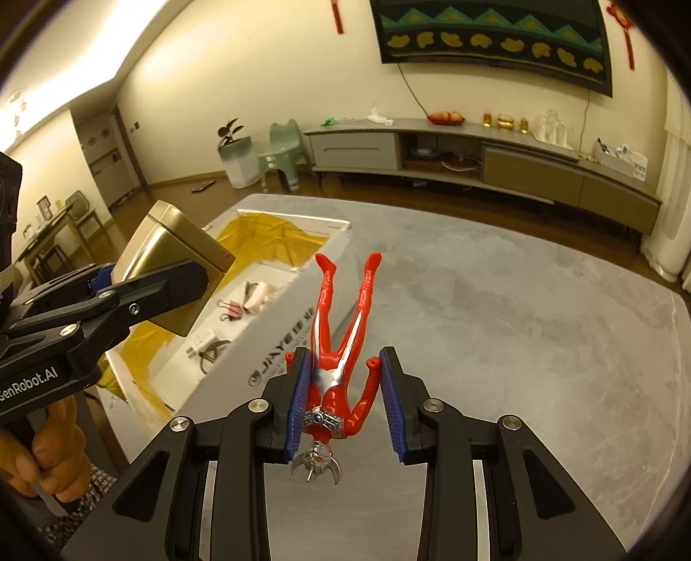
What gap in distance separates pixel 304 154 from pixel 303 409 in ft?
7.162

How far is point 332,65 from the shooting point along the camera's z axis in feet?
4.554

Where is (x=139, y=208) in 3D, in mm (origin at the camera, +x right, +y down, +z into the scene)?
(-2982, -1139, 2977)

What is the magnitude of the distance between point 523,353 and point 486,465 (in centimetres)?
27.7

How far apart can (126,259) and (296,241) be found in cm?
29.4

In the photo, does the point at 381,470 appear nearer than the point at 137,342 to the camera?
Yes

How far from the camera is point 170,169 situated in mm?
3232

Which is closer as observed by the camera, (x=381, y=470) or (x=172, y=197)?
(x=381, y=470)

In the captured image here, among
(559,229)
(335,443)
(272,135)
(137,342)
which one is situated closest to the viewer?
(335,443)

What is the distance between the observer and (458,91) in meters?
1.176

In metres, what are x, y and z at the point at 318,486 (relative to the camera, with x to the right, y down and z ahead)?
(-0.023, 0.200, 0.209)

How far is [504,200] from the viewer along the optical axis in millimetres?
1354

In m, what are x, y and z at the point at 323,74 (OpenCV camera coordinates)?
(-0.134, -1.514, 1.469)

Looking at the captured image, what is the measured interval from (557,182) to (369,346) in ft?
4.459

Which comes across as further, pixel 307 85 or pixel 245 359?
pixel 307 85

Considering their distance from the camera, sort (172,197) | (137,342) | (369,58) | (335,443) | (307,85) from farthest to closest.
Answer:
(172,197) → (307,85) → (369,58) → (137,342) → (335,443)

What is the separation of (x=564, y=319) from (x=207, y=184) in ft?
10.847

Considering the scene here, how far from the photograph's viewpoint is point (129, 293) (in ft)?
0.271

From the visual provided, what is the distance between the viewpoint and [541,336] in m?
0.277

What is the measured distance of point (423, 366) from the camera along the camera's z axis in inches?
11.46

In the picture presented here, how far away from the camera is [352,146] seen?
4.873 ft

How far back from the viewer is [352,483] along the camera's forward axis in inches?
8.17

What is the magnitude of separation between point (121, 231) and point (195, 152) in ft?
4.609
